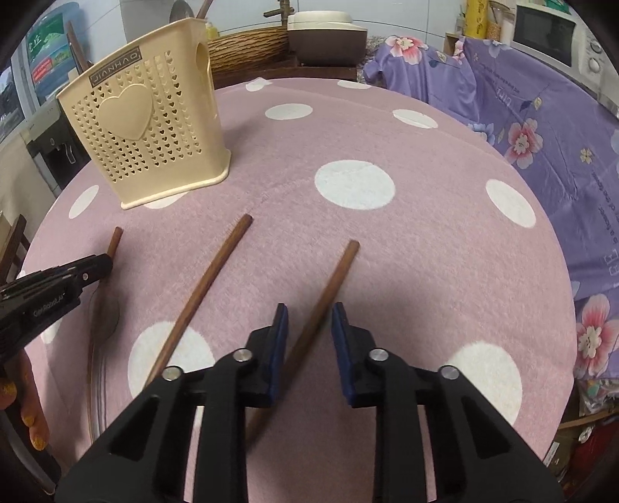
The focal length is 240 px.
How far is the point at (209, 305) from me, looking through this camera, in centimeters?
About 13.5 centimeters.
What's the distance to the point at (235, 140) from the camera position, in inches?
About 10.1 inches.
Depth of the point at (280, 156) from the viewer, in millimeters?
About 227 millimeters.
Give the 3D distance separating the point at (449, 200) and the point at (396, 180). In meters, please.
About 0.052 meters.
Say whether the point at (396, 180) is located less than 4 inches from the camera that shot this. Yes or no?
No.
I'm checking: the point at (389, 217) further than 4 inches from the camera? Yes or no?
Yes.
